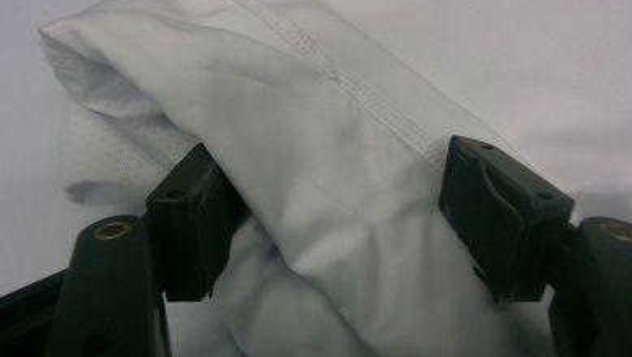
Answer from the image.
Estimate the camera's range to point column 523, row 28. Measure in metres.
It's roughly 0.12 m from the lens.
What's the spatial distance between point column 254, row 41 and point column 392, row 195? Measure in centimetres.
It's about 5 cm.
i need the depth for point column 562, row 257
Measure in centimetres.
7 cm, roughly.
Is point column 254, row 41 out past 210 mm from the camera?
No
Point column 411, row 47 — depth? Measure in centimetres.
It's roughly 12 cm from the lens.
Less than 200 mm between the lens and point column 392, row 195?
Yes
